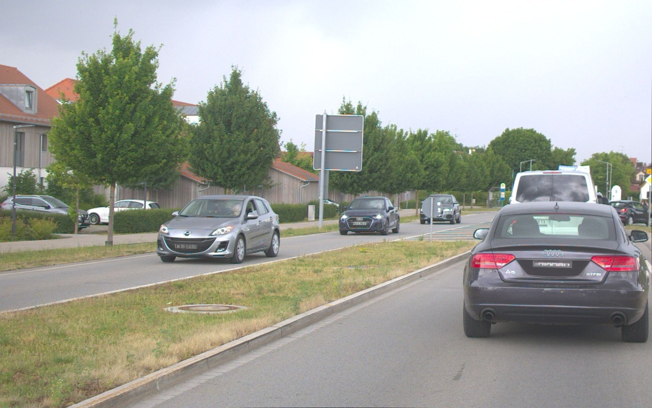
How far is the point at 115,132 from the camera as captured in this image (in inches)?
1430

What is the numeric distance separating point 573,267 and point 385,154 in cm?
5960

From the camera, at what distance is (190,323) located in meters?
12.6

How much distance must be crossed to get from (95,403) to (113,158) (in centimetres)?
2976

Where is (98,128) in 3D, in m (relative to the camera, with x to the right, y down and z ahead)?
(-7.05, -2.22, 36.36)

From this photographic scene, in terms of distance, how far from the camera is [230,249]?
961 inches

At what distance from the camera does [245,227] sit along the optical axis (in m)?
24.7

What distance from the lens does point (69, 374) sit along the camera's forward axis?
8859 mm

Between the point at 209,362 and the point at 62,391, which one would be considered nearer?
the point at 62,391

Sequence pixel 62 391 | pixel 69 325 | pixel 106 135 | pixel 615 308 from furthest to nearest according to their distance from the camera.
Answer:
pixel 106 135 > pixel 69 325 > pixel 615 308 > pixel 62 391

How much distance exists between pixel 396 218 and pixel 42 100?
40.4m

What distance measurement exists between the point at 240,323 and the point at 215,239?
40.1 feet

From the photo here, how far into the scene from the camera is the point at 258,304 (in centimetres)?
1508

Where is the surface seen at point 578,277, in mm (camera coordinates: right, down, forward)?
(2346, 712, 10737)

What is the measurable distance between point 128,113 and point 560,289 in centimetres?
2694

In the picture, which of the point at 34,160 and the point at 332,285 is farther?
the point at 34,160

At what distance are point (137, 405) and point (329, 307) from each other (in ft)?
20.0

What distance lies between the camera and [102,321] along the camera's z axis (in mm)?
12740

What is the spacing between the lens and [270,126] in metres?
48.7

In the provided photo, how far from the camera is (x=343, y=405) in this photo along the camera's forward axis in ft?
27.1

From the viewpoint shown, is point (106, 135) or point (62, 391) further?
point (106, 135)

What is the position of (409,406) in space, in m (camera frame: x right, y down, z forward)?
(0.60, 1.45, 8.20)

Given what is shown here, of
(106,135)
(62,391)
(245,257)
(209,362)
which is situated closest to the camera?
(62,391)
